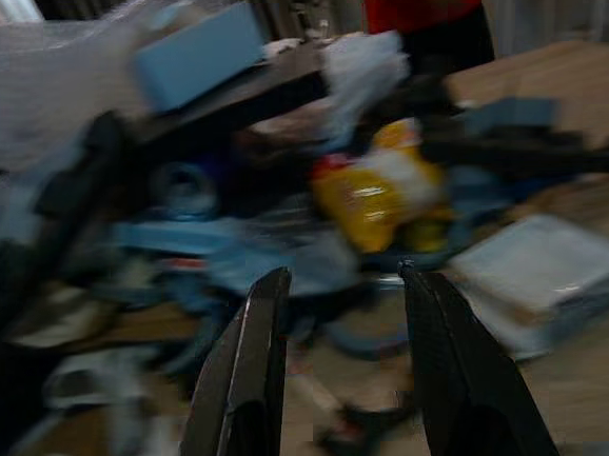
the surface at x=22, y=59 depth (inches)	12
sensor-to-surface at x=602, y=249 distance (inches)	10
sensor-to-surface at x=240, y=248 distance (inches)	12
